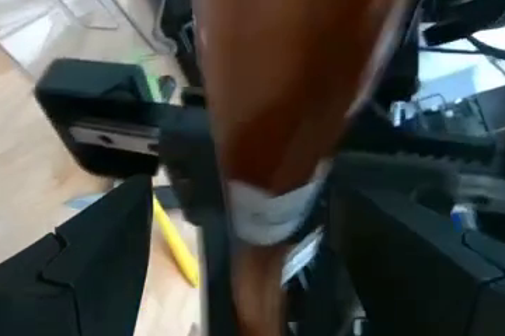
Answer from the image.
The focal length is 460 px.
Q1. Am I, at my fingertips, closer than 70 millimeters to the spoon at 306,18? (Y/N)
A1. Y

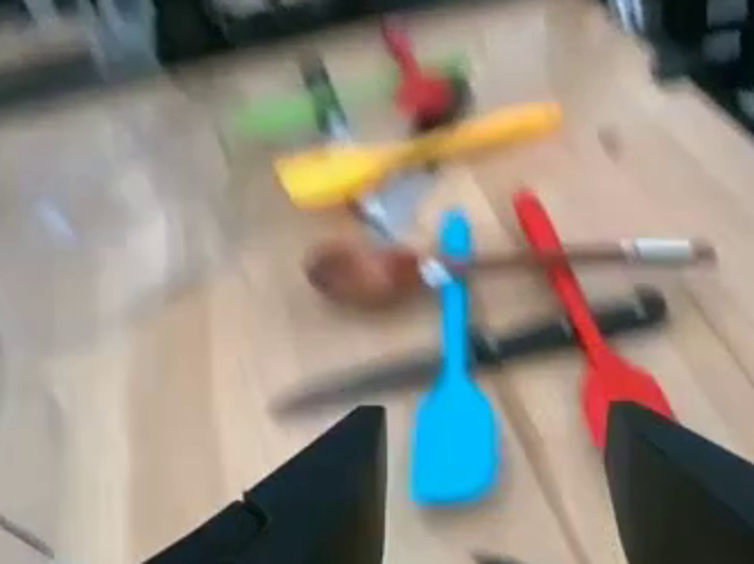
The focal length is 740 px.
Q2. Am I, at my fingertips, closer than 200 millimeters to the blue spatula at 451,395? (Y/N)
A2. N

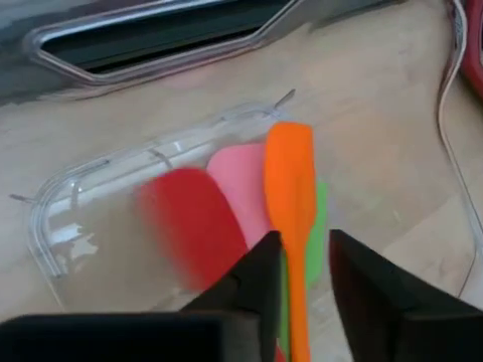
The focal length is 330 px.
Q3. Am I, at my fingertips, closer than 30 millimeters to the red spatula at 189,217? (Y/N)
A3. N

